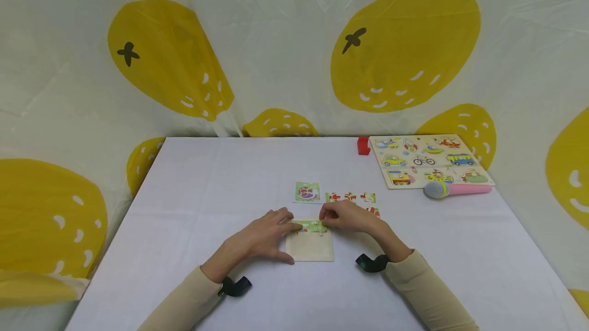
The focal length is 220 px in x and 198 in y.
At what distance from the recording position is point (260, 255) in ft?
1.418

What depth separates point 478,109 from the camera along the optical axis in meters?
0.606

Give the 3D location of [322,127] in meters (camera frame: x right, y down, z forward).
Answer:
(0.110, -0.137, 0.721)

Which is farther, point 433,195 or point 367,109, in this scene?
point 367,109

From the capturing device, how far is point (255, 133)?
74.2 centimetres

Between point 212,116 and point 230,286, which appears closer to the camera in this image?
point 230,286

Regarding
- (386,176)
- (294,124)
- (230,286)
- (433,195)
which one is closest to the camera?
(230,286)

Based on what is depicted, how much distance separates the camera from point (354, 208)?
1.487 ft

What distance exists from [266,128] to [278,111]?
0.087m

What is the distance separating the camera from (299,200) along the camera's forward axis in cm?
58.0

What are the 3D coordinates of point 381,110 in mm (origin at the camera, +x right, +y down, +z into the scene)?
(278, -184, 652)

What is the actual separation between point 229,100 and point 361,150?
1.419 feet

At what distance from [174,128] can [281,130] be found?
0.356 meters

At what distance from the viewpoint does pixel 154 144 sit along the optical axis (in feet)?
2.331

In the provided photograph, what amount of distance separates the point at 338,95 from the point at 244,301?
601mm

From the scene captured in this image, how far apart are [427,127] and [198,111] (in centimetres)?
73.7

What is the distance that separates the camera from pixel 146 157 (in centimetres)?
68.2

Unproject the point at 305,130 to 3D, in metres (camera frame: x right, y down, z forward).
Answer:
(0.056, -0.130, 0.736)

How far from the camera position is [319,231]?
0.527 m

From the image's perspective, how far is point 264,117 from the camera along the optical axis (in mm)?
687

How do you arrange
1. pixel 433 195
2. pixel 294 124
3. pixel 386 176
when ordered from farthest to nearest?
pixel 294 124 → pixel 386 176 → pixel 433 195

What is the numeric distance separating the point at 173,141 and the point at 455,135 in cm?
95.1

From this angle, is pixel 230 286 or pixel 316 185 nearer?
pixel 230 286
